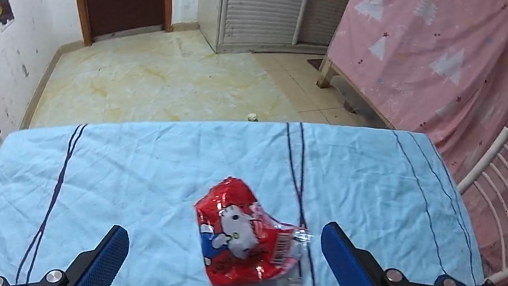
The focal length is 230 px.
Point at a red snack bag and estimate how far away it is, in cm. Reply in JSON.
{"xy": [245, 245], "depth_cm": 12.7}
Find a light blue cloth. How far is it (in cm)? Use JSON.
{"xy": [142, 178], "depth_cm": 17.6}
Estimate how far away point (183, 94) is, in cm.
142.9
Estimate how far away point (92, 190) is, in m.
0.164
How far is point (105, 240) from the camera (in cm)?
9.2
